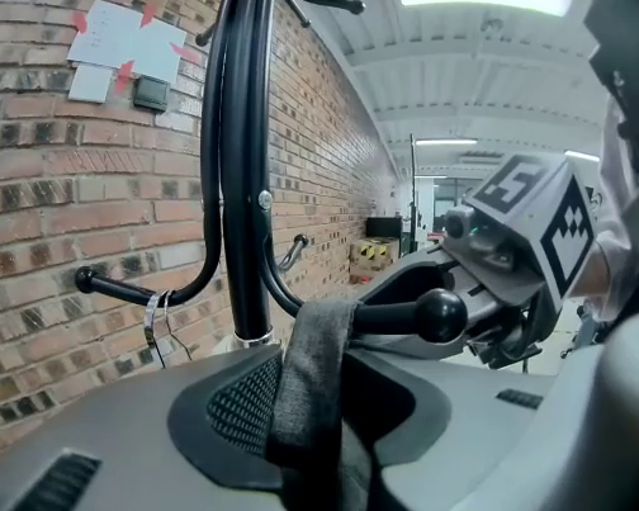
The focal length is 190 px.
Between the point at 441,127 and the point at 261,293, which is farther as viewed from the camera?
the point at 441,127

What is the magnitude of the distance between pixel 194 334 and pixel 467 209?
0.651 metres

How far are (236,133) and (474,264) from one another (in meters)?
0.194

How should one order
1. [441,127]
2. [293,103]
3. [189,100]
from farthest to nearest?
1. [441,127]
2. [293,103]
3. [189,100]

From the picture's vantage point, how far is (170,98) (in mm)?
319

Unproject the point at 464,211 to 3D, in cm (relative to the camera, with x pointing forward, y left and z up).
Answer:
(12.3, -10.8, 3.2)

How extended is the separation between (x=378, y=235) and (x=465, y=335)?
209.8 cm

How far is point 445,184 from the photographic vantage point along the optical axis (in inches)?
130.19

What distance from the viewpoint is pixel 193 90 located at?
0.365m

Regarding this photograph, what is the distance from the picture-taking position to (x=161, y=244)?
0.382m

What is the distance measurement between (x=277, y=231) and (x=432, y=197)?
12.202ft

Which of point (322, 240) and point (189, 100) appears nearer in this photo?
point (189, 100)

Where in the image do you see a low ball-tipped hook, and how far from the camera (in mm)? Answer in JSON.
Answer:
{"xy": [443, 316], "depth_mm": 69}

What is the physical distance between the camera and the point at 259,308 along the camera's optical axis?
0.493 ft

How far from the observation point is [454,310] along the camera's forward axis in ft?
0.213

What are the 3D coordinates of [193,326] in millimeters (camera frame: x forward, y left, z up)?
(472, 364, -210)

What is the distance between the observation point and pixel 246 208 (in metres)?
0.130

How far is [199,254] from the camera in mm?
482
